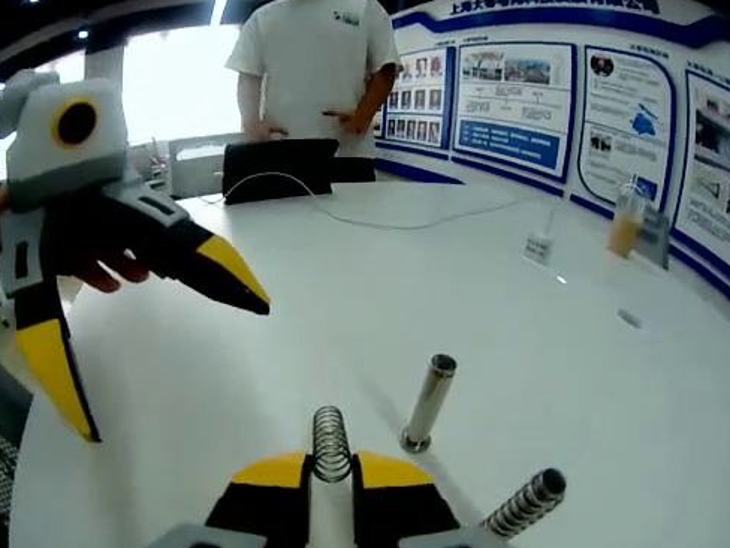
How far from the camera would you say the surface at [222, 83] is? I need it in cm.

345.4 centimetres.

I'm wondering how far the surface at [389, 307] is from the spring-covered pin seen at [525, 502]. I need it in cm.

20.4 centimetres.

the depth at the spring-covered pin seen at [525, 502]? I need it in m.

0.079 metres.

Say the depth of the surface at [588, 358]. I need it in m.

0.227 metres.

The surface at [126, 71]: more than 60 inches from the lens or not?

Yes.

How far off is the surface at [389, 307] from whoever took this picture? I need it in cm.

27.3 centimetres.

